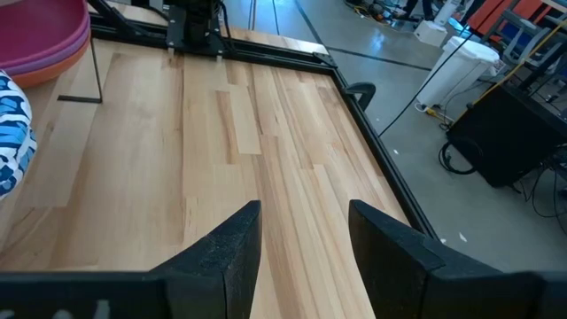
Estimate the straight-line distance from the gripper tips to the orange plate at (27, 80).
0.292 meters
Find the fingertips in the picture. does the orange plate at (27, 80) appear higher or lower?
higher
